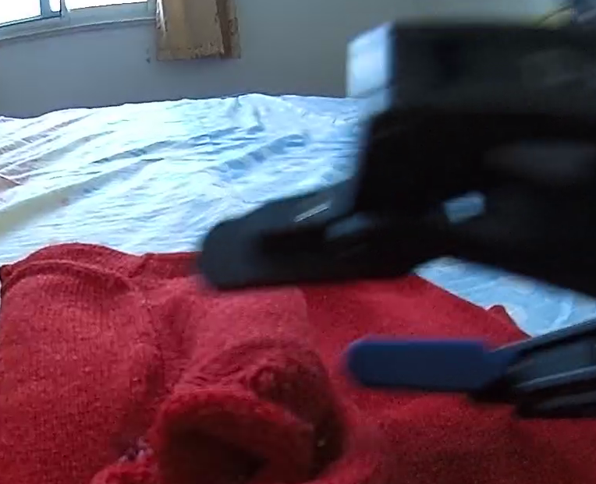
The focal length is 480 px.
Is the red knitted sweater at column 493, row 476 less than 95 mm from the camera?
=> No
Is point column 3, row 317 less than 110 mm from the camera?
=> No
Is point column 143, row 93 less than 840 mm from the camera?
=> No
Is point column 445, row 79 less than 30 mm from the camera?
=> No
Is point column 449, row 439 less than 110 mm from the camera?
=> No
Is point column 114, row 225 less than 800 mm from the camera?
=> Yes
